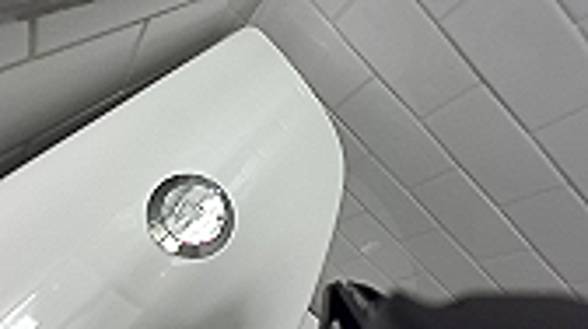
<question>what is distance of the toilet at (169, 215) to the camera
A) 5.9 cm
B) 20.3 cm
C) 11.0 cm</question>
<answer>B)</answer>
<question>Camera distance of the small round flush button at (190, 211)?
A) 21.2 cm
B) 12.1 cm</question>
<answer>A)</answer>
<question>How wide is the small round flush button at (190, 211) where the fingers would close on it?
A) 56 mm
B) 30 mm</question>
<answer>A)</answer>
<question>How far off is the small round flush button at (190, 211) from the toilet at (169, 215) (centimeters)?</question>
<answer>1.4 cm</answer>
